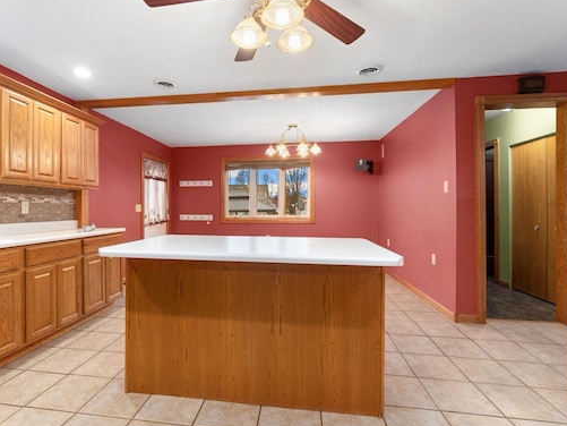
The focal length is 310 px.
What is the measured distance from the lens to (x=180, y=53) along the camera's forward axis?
8.15 feet

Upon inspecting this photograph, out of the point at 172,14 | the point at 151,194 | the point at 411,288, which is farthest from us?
the point at 151,194

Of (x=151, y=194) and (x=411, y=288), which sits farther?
(x=151, y=194)

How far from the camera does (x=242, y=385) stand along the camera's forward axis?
5.99ft

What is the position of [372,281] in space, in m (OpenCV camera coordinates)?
(0.48, 0.37, 1.75)

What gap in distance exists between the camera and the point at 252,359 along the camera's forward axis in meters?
1.82

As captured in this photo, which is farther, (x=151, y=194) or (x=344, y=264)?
(x=151, y=194)

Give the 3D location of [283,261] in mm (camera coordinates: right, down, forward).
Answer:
(-9, 238, 1530)

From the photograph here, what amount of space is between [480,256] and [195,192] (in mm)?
4794

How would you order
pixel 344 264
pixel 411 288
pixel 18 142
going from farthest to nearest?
pixel 411 288 > pixel 18 142 > pixel 344 264

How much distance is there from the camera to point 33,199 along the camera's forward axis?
2.83m

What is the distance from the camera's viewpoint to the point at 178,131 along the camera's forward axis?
4.89 meters

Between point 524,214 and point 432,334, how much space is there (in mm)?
2638

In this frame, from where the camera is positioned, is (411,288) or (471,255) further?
(411,288)

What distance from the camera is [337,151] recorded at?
19.4 feet

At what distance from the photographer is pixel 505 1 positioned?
205 centimetres

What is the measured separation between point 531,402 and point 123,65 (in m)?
3.86

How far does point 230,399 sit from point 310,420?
0.48m

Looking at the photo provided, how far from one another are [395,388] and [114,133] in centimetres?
433

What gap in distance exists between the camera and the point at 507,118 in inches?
180

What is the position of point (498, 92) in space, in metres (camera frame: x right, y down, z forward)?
(2.08, -1.19, 3.24)

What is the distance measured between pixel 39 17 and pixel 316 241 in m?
2.44

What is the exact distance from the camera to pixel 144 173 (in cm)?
487
